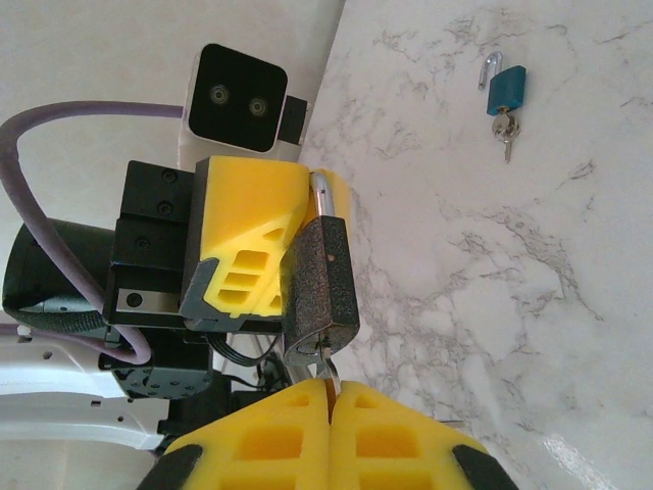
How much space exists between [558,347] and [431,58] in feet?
0.883

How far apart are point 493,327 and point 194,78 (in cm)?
21.4

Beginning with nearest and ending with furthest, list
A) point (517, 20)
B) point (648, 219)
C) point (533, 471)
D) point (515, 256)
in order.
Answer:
point (648, 219), point (533, 471), point (515, 256), point (517, 20)

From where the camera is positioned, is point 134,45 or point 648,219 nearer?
point 648,219

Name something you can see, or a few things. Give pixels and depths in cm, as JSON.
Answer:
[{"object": "key", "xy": [325, 370], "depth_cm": 9.2}, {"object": "black padlock", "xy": [321, 281], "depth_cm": 9.0}]

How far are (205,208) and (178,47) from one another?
0.572 metres

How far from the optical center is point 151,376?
0.858 feet

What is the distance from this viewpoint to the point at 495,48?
287 millimetres

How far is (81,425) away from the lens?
1.175 feet

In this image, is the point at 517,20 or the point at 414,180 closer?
the point at 517,20

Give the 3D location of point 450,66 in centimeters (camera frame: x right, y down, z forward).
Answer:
(10.3, -15.0, 33.0)

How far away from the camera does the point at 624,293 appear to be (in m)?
0.184

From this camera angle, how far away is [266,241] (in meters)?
0.116

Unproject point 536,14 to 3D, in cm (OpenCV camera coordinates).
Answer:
(13.7, -15.2, 25.9)

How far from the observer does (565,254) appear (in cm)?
21.2

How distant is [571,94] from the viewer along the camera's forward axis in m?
0.226

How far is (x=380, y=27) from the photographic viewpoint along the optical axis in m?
0.459

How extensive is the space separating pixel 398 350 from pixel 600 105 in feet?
0.699
